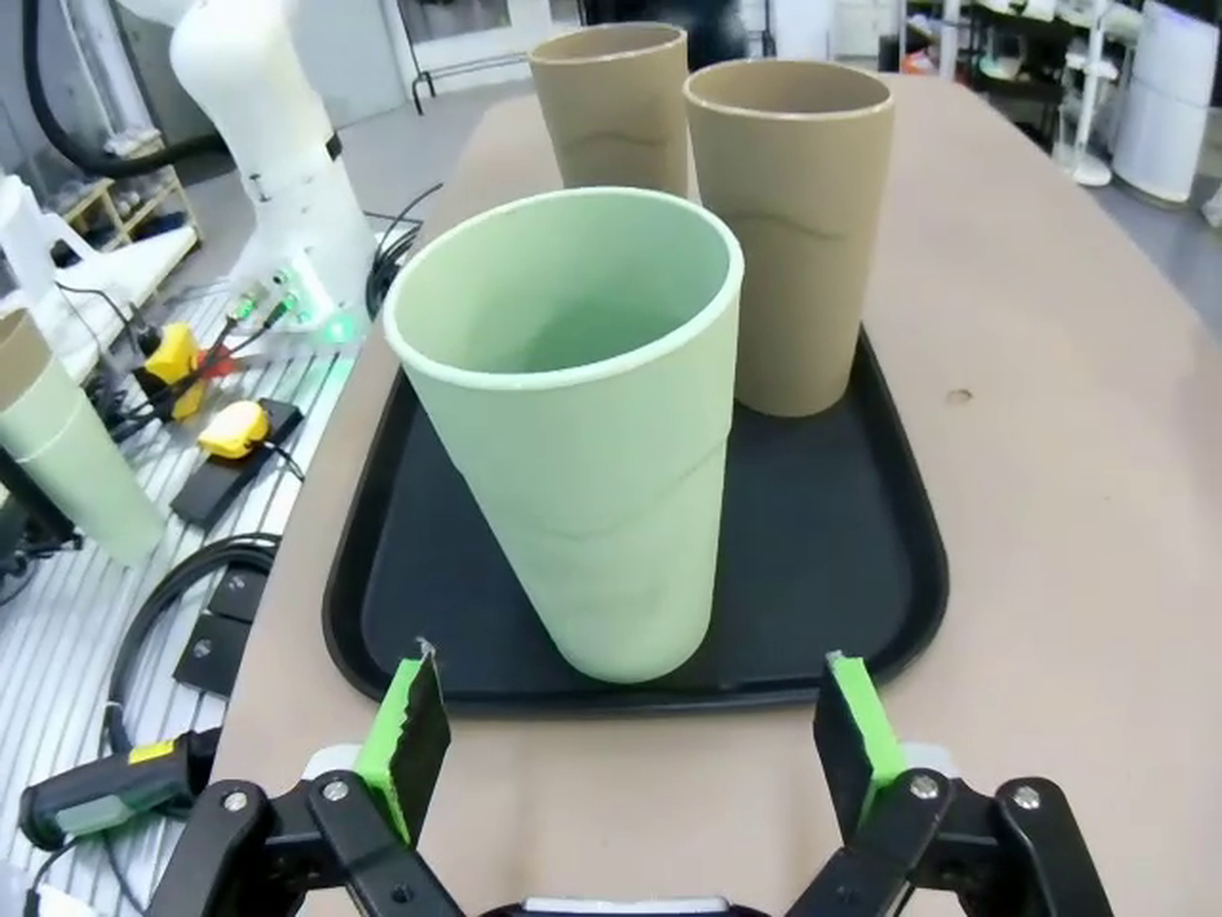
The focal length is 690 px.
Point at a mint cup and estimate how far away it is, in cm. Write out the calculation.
Pixel: (562, 333)
Endpoints: (538, 612), (571, 191)
Span in the image = sqrt((571 - 538)^2 + (612 - 191)^2) = 422 px
Actual span ≈ 13.1 cm
Depth = focal length * actual span / span in the image = 690 * 13.1 / 422 = 21.4 cm
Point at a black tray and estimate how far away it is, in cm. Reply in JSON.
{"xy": [833, 558], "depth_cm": 27.9}
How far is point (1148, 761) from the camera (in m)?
0.20
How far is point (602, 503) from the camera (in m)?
0.16
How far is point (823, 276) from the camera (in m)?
0.27
